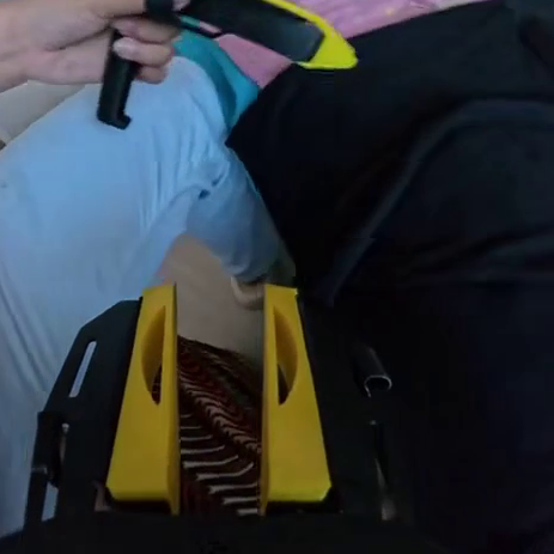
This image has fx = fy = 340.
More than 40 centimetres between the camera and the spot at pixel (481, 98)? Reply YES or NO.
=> NO.
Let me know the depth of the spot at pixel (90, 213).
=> 24.7 centimetres.
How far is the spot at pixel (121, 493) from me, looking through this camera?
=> 5.2 centimetres.
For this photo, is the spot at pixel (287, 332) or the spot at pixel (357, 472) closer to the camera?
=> The spot at pixel (357, 472).
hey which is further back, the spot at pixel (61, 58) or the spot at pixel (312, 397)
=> The spot at pixel (61, 58).
